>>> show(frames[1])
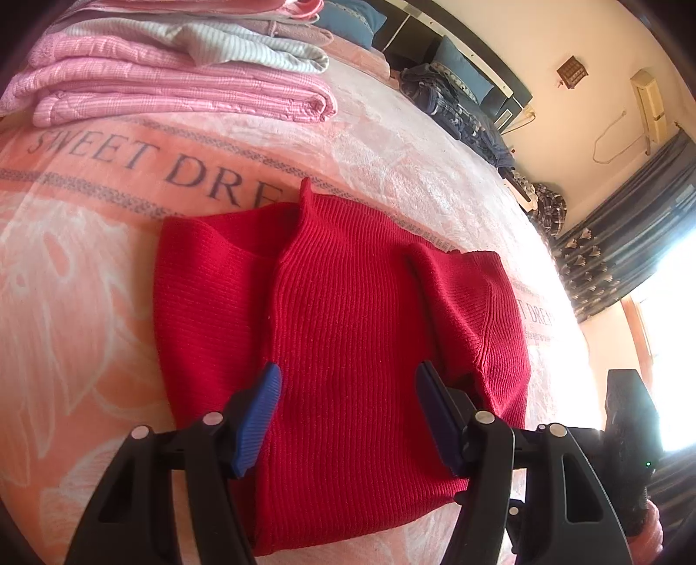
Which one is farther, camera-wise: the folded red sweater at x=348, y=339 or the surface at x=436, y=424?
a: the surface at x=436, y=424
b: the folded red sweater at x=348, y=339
b
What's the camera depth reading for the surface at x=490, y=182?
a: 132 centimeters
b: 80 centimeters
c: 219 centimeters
b
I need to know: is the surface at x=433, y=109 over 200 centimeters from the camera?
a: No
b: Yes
a
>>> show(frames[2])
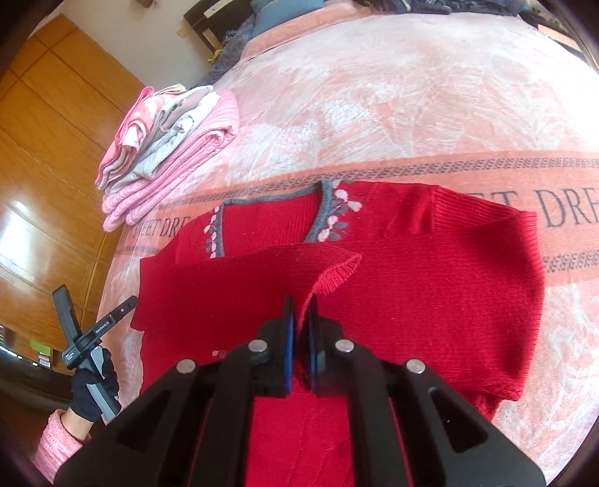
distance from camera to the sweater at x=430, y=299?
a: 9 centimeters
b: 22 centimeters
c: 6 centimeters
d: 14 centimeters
d
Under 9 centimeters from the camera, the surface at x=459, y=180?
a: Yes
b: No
b
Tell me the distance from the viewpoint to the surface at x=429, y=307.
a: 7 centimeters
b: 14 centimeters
b
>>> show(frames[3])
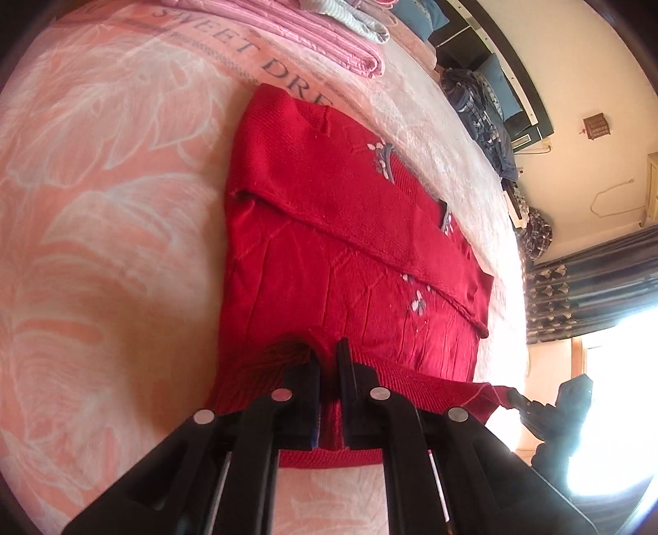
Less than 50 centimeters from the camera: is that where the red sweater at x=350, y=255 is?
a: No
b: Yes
b
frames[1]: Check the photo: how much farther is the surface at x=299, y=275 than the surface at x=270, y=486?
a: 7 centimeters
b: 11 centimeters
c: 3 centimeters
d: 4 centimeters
a
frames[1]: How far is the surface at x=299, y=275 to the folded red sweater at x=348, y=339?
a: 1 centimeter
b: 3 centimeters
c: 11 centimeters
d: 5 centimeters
d
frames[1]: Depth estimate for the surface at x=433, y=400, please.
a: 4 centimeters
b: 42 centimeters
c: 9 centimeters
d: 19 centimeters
c
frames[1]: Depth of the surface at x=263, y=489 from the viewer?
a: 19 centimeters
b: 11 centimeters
b
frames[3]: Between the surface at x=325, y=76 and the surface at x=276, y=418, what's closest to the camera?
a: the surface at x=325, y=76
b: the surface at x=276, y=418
b
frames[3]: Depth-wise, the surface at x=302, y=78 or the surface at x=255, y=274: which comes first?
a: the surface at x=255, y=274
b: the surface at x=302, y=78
a
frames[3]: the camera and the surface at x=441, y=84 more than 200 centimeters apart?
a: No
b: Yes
a
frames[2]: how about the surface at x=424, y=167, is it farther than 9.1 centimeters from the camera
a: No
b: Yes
b
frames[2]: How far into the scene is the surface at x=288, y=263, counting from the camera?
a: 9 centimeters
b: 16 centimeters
b
